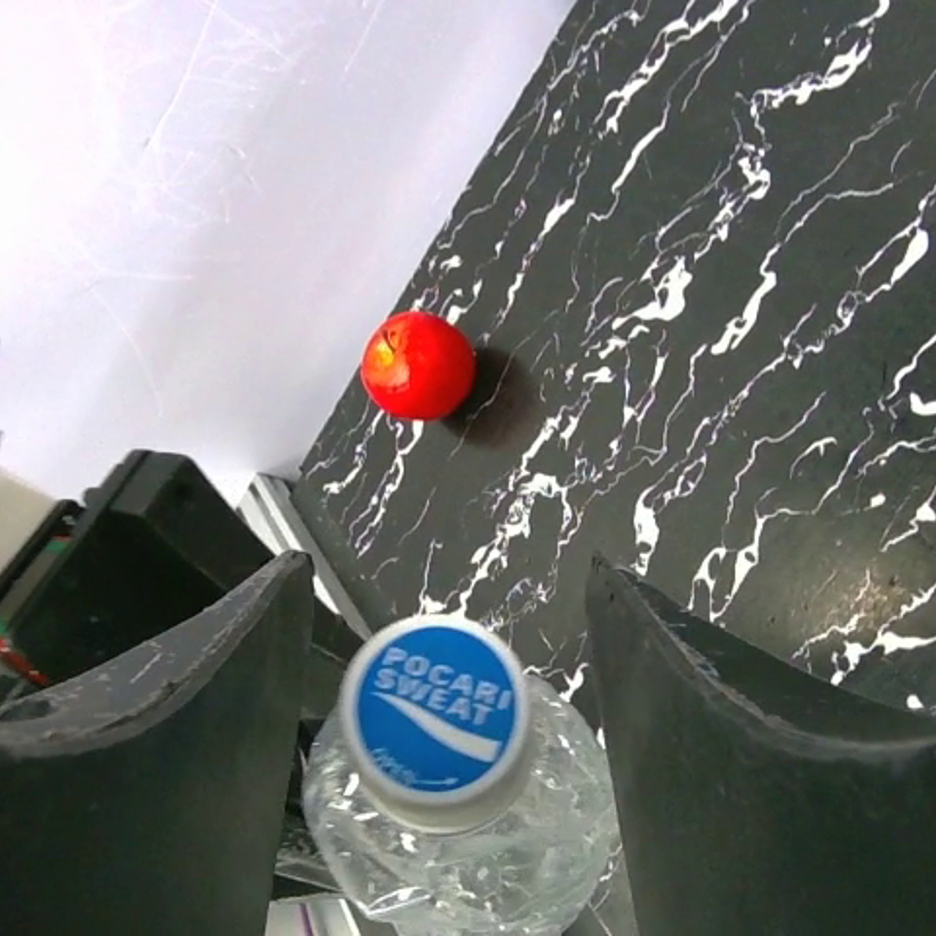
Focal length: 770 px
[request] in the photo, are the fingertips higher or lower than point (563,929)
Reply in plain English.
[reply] In the photo, the fingertips appear higher than point (563,929).
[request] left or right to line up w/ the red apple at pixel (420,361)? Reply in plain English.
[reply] Relative to my fingers, the red apple at pixel (420,361) is on my left.
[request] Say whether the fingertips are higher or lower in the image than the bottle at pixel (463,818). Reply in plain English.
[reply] In the image, the fingertips appear higher than the bottle at pixel (463,818).
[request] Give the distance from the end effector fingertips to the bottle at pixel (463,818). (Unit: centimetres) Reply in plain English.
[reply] The bottle at pixel (463,818) is located 4.7 cm from the end effector's fingertips.
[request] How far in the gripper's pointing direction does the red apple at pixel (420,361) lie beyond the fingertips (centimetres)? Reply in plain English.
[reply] The remaining forward travel before the fingers are even with the red apple at pixel (420,361) is 31.2 cm.
